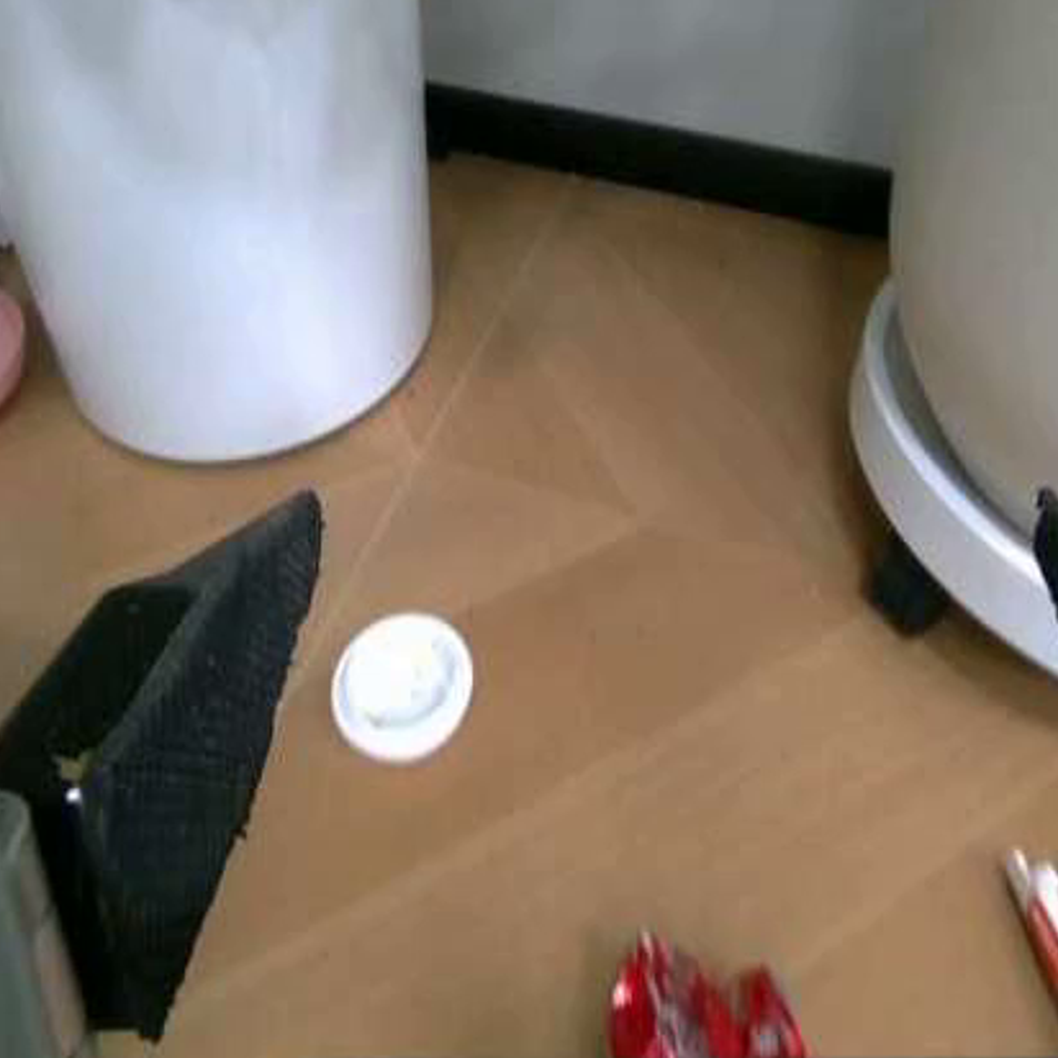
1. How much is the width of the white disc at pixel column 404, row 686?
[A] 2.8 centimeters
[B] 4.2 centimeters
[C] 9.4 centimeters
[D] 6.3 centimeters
C
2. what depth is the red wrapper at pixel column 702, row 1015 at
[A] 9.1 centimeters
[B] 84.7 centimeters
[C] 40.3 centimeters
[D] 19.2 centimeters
C
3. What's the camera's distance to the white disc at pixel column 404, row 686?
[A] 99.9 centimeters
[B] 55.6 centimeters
B
